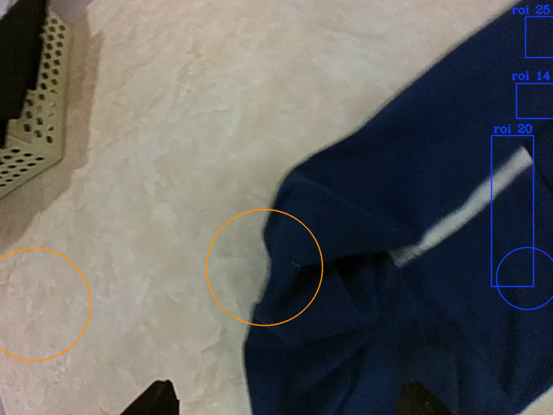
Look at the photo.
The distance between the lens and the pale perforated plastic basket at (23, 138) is 0.288 m.
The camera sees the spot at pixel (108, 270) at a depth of 0.293 m.
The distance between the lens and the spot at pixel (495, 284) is 0.196 m.
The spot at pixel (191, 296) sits 0.262 m from the camera.
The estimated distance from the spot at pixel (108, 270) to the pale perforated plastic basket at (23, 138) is 0.147 m.
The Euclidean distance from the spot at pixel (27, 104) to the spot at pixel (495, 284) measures 0.411 m.
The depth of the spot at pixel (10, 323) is 0.329 m.
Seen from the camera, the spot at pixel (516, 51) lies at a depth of 0.202 m.
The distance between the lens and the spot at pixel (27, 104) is 0.298 m.
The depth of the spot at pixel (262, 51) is 0.288 m.
